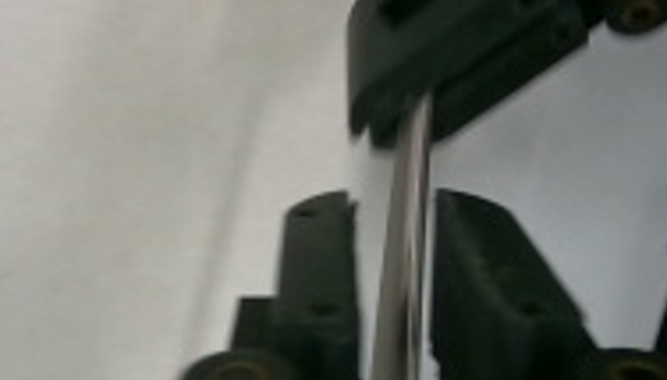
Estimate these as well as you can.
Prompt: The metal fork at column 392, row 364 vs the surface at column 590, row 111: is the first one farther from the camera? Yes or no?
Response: No

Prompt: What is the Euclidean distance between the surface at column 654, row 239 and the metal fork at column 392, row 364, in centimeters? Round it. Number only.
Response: 11

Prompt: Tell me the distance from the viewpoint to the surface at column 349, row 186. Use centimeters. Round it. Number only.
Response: 17

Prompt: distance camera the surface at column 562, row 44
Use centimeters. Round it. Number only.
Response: 11

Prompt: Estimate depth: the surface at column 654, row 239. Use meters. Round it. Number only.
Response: 0.18

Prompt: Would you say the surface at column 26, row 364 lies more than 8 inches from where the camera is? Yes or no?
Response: No

